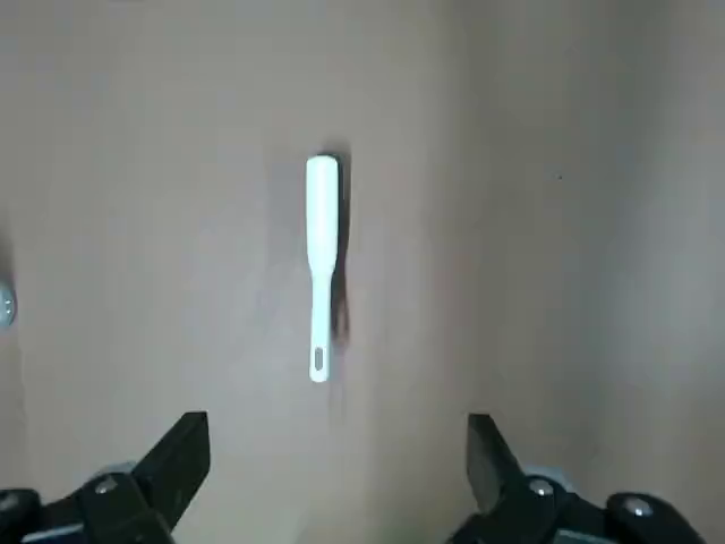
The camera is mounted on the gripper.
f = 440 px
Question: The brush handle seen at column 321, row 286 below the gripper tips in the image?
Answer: No.

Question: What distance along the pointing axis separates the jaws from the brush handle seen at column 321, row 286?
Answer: Around 0.400 metres.

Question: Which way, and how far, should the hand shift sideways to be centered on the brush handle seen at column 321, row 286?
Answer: 0.053 metres to the left.

